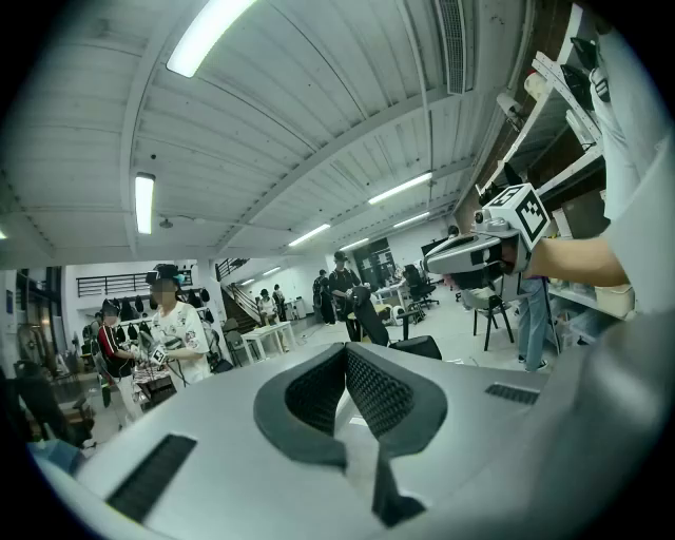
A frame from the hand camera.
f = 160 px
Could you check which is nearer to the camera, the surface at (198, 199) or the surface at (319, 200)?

the surface at (198, 199)

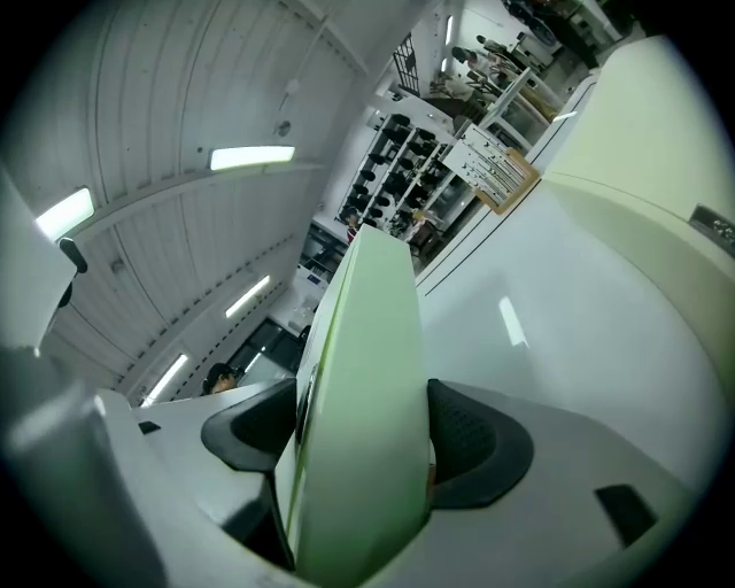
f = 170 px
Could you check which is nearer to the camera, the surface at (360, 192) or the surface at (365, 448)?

the surface at (365, 448)

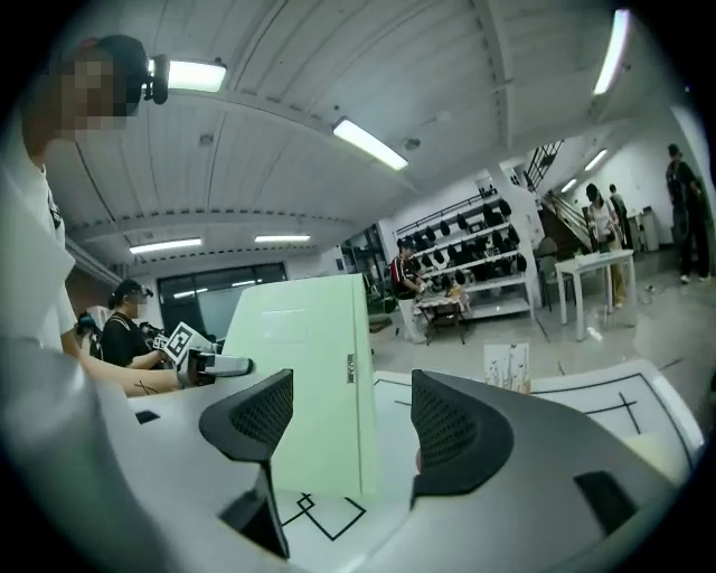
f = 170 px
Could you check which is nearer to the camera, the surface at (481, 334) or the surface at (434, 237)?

the surface at (481, 334)

